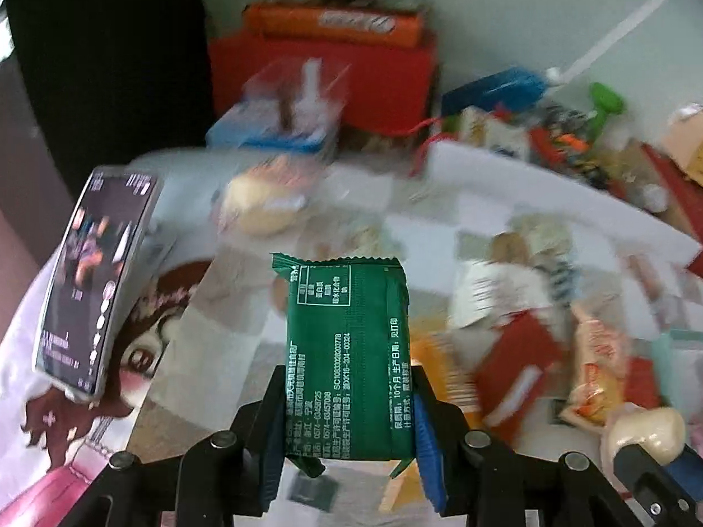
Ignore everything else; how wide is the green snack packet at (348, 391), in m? about 0.039 metres
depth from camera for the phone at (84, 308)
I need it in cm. about 18.4 centimetres
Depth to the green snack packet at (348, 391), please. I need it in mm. about 101 millimetres
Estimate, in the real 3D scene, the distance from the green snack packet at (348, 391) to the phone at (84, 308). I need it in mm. about 197 millimetres
